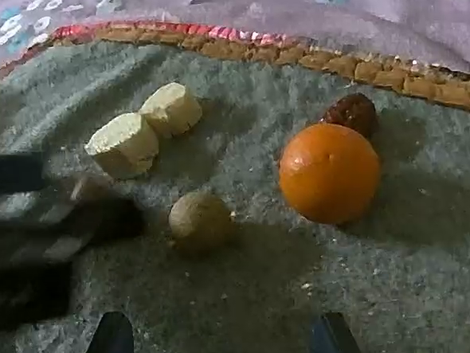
Query: Using clock directions with 12 straight ahead, is the orange located at (327,170) nearer 9 o'clock or 3 o'clock for someone in front of the camera facing it?
Result: 9 o'clock
Query: Using screen coordinates where y increases downward, is the dy needed to move a cursor from the small brown ball-shaped fruit located at (203,225) to the orange located at (327,170) negative or positive?
Result: negative
Query: Putting the small brown ball-shaped fruit located at (203,225) and the orange located at (327,170) in a lunchbox without changing their sideways order in the image, on which side does the orange located at (327,170) end up: right or left?
Result: right
Query: Reading the image from its top edge downward, does the small brown ball-shaped fruit located at (203,225) come after the orange located at (327,170)?
Result: yes
